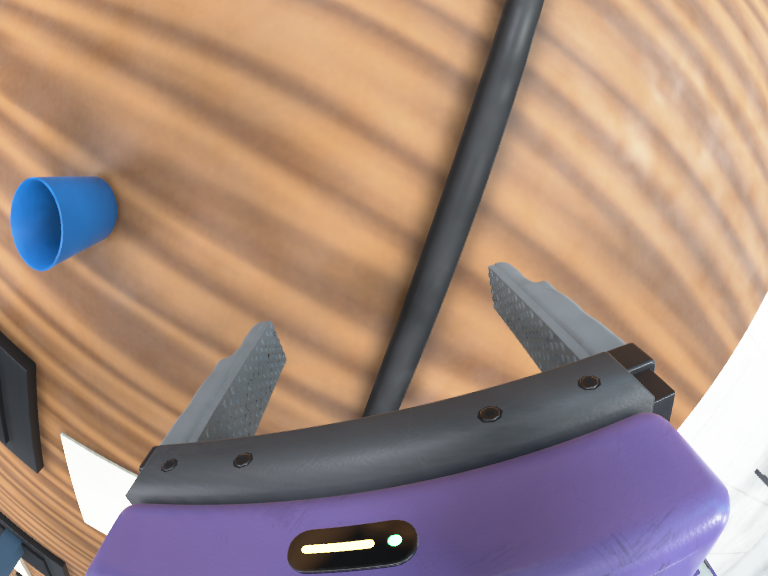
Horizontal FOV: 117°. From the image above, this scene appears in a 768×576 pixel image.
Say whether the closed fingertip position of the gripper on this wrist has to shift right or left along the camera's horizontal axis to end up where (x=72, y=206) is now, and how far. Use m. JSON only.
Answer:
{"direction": "left", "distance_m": 0.189}

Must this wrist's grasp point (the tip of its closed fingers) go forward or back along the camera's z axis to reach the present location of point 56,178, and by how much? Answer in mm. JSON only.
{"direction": "back", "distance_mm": 20}

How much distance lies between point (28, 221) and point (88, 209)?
5.6cm

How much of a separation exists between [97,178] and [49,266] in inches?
3.01

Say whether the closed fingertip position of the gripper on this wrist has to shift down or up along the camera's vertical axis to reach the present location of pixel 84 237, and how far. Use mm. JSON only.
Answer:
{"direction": "up", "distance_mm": 46}

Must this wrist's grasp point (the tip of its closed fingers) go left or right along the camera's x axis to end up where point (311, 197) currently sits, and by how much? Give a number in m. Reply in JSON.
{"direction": "left", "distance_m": 0.044}

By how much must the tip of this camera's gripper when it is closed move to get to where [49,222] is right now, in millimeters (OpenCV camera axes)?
(-242, -61, 8)

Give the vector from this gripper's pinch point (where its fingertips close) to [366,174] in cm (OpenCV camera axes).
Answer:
(-1.0, -8.3, 3.6)

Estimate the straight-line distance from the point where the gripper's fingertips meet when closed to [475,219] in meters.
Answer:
0.094

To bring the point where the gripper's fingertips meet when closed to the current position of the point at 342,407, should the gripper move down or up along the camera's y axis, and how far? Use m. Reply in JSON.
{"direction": "down", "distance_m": 0.077}

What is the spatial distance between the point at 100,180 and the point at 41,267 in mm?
76

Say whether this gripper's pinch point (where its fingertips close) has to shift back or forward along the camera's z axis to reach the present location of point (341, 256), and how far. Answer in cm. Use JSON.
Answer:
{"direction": "forward", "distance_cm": 5.2}

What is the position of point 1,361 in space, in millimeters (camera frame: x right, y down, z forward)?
(-407, 78, 245)

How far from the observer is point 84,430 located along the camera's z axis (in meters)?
0.290

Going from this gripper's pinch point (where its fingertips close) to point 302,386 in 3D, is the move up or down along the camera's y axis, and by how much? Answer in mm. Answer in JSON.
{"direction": "down", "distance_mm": 60}

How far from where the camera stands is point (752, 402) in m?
1.473

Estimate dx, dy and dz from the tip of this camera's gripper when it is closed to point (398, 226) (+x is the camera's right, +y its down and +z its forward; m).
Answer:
(0.010, -0.052, 0.046)

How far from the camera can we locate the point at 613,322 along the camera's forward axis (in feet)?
0.840

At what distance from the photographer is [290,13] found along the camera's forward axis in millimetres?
186

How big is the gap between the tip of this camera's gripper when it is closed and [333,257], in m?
0.069
